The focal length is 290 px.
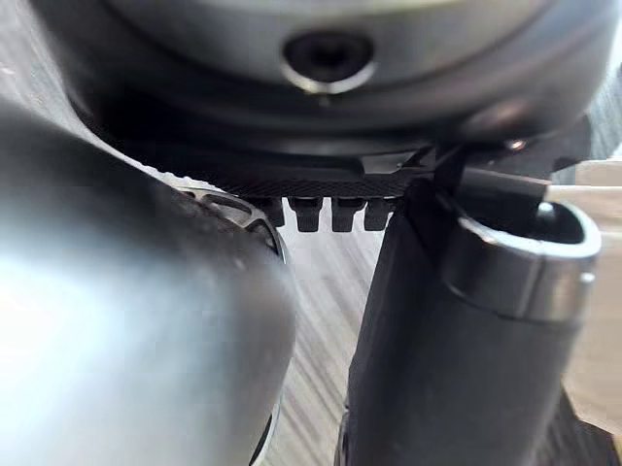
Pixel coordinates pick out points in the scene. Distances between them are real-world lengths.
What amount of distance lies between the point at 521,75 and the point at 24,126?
0.103 meters

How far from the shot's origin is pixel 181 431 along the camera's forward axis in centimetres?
6.7

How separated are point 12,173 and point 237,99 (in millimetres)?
49

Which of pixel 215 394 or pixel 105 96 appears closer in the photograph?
pixel 105 96

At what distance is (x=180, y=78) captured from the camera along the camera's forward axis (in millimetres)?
47

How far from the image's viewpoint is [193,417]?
7.0 centimetres

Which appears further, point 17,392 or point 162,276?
point 162,276

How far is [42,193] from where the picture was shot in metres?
0.058

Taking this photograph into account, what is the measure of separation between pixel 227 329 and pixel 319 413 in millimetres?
739

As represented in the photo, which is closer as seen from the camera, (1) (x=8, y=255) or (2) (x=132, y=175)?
(1) (x=8, y=255)

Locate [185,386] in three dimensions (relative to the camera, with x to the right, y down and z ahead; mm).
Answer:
(-33, 32, 68)

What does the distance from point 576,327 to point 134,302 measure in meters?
0.084

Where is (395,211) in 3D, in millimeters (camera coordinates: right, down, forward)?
(17, -9, 70)

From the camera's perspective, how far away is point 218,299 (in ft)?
0.265

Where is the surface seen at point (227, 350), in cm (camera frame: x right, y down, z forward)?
(-2.7, 2.8, 8.0)

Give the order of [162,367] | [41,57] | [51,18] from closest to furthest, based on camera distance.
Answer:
[51,18]
[162,367]
[41,57]

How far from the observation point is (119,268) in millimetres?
61

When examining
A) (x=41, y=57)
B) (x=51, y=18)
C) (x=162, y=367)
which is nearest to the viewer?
(x=51, y=18)

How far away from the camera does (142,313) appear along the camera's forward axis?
63mm

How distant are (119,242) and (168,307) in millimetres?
18

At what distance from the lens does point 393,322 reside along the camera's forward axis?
61 mm

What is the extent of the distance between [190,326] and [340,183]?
0.172ft

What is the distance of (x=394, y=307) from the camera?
0.199 ft
